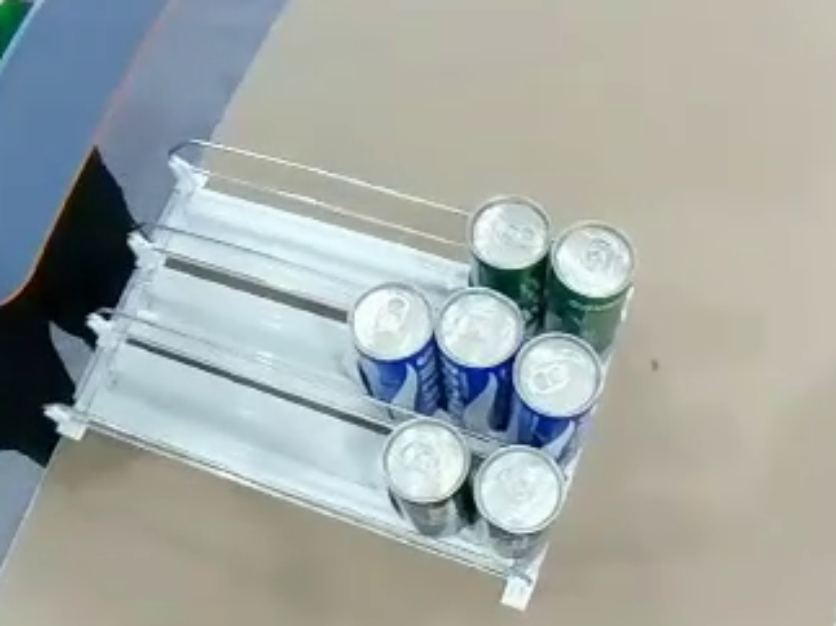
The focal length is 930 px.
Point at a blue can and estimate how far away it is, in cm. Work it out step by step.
Pixel: (392, 319)
Endpoints: (358, 354), (435, 345)
Apparent size = √((435 - 358)² + (354 - 345)²) = 78 px
Real size ≈ 4.6 cm
Distance from the camera = focal length · real size / apparent size = 930 · 4.6 / 78 = 54.8 cm
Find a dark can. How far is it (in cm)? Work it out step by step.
Pixel: (425, 453)
Endpoints: (384, 478), (467, 478)
Apparent size = 467 - 384 = 83 px
Real size ≈ 4.8 cm
Distance from the camera = focal length · real size / apparent size = 930 · 4.8 / 83 = 53.8 cm
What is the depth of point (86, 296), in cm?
92.8
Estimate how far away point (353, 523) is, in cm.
66.2
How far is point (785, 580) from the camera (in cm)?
61.3
